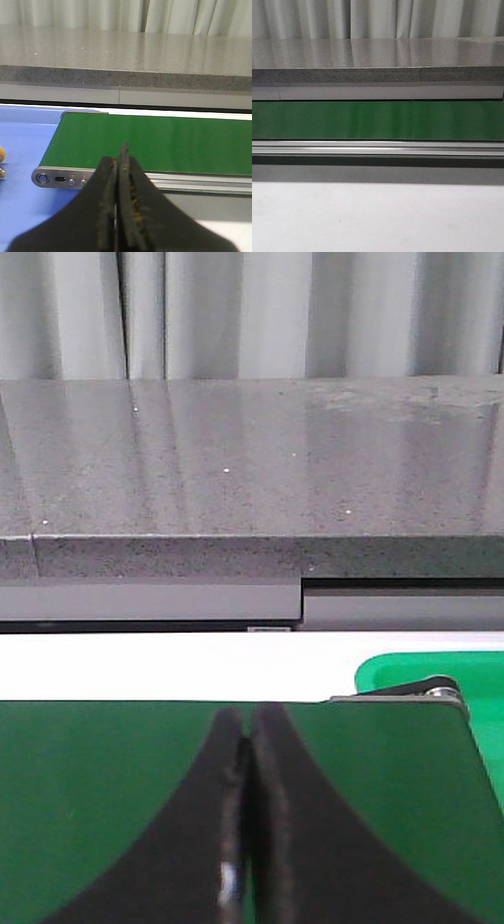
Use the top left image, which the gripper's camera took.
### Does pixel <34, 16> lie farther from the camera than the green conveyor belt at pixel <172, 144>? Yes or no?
Yes.

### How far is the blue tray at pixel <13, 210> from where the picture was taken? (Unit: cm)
About 32.5 cm.

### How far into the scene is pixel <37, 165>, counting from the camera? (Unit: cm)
About 40.6 cm.

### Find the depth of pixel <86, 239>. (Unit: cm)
About 6.0 cm.

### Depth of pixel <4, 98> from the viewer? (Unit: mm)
About 610 mm.

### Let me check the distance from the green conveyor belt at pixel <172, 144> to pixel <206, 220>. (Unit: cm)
About 10.4 cm.

